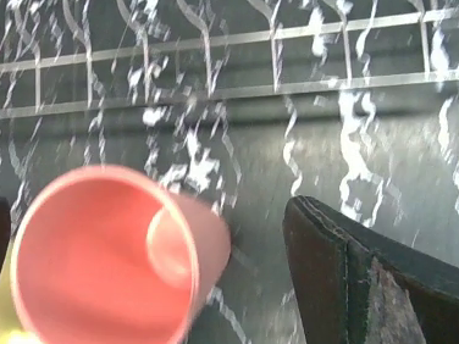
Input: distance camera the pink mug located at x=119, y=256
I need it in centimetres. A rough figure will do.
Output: Close to 29 centimeters.
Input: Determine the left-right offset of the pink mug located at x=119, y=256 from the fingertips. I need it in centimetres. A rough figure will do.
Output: It comes to 2 centimeters to the left.
